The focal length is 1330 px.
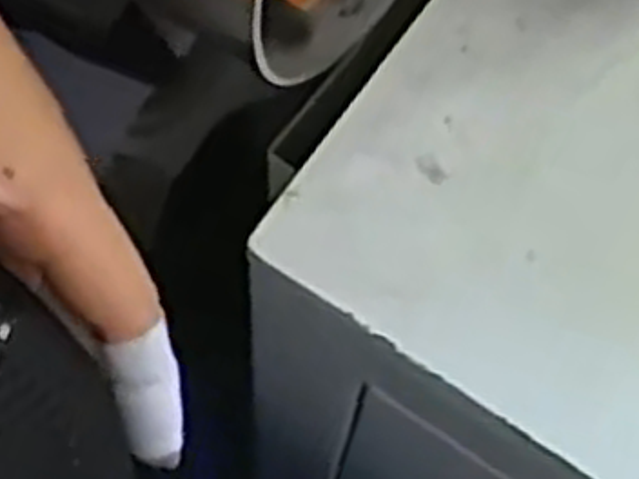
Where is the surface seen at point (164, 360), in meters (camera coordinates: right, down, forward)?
(-0.035, 0.027, 0.296)

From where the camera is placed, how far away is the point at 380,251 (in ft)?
1.098

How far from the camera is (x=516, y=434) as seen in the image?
1.058ft

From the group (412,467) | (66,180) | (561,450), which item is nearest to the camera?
(66,180)

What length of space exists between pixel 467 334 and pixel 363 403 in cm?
6.4

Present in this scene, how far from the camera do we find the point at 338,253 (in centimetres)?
33.5

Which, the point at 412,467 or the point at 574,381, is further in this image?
the point at 412,467

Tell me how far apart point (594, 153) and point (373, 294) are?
0.068m

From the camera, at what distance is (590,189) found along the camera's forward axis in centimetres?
34.0

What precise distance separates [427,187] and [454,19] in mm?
49

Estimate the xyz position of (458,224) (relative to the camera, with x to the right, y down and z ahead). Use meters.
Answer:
(0.035, -0.004, 0.337)

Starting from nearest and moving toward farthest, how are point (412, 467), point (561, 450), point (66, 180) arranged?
point (66, 180), point (561, 450), point (412, 467)

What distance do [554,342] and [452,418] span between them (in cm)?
3.5

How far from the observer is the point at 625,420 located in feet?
1.043

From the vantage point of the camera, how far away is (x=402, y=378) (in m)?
0.339

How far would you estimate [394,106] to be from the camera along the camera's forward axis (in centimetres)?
34.8

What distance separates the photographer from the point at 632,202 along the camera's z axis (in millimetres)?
339

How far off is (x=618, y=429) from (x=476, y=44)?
10.7cm

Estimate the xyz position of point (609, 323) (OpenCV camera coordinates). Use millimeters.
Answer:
(70, 21, 328)

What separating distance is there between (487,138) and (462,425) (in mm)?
74

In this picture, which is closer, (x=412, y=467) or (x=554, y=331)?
(x=554, y=331)

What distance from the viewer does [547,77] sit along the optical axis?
1.155ft
